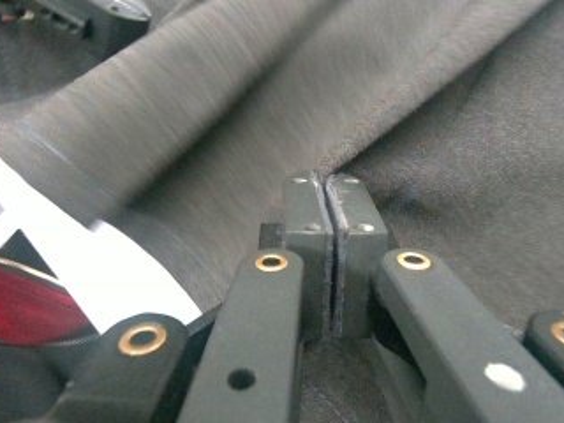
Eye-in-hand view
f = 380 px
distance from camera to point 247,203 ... 16 cm
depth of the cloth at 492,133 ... 16 cm
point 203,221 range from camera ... 16 cm
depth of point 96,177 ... 16 cm
